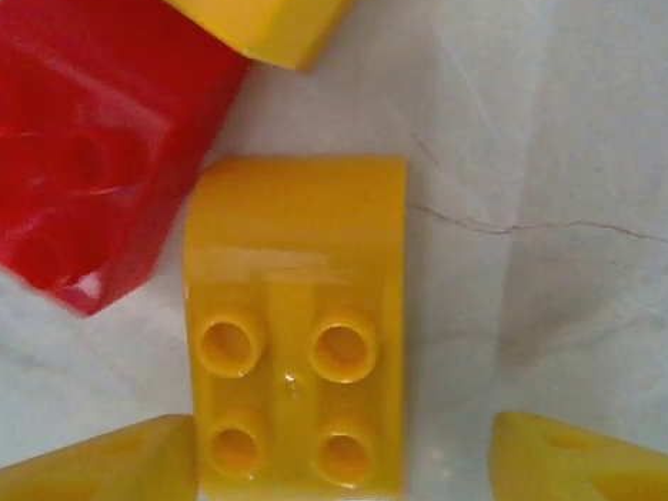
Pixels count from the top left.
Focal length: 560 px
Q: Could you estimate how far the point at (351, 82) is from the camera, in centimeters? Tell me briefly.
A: The point at (351, 82) lies at roughly 8.8 centimeters from the camera.
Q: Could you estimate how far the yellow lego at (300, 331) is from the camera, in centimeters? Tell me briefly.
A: The yellow lego at (300, 331) lies at roughly 8.0 centimeters from the camera.
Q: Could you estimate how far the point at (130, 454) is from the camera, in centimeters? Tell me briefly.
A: The point at (130, 454) lies at roughly 7.6 centimeters from the camera.
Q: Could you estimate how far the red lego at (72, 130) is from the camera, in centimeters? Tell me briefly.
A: The red lego at (72, 130) lies at roughly 7.5 centimeters from the camera.
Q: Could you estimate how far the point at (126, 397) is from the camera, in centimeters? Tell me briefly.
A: The point at (126, 397) lies at roughly 11.0 centimeters from the camera.
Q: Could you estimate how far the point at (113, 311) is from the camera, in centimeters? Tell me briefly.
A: The point at (113, 311) lies at roughly 10.5 centimeters from the camera.
